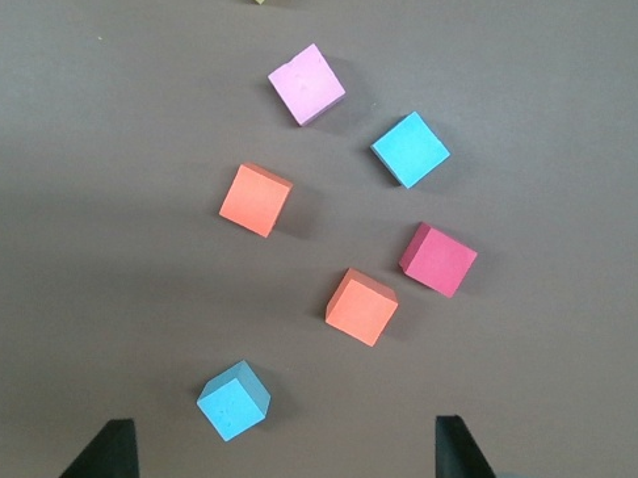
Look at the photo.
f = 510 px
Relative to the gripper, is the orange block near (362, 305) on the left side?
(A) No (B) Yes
A
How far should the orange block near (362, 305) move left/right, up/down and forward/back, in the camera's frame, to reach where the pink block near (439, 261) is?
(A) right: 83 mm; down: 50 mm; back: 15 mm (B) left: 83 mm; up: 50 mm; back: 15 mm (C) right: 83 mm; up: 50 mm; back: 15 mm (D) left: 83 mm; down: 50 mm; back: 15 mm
C
